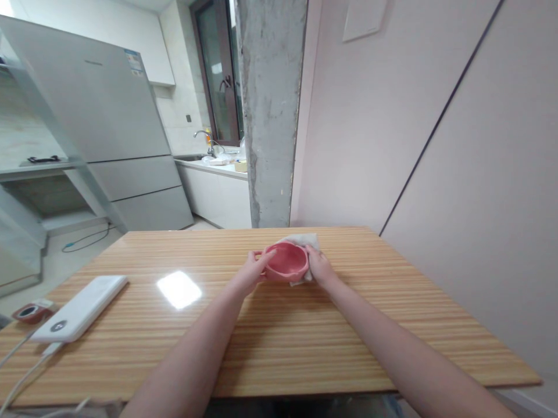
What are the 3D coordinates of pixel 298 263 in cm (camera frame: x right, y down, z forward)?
(4.5, 16.9, 43.0)

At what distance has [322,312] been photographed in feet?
1.19

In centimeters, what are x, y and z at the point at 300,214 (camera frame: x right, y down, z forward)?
(10.2, 3.3, 87.7)

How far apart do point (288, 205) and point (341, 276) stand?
445 millimetres

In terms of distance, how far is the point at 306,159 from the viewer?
2.329 feet

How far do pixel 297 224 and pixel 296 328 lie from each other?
24.27 inches

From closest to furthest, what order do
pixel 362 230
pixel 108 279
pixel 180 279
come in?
pixel 108 279
pixel 180 279
pixel 362 230

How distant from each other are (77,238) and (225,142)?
2030 mm

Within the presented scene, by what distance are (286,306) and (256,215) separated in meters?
0.70

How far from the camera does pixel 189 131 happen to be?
2007 mm

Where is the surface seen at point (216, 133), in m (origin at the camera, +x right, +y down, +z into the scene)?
(-0.703, -1.127, 1.959)

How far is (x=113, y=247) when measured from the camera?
20.32 inches

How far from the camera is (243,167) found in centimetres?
109.8

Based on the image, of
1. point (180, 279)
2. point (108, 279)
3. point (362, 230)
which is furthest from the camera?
point (362, 230)

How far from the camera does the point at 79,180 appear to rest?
1403 millimetres

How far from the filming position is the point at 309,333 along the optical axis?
1.052 ft

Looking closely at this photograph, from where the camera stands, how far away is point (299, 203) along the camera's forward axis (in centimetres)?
84.6

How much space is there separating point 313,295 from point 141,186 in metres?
1.51

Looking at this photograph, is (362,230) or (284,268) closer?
(284,268)

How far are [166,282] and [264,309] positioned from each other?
285mm

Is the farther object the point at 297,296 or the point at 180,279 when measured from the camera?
the point at 180,279

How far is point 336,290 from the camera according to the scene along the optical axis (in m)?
0.33
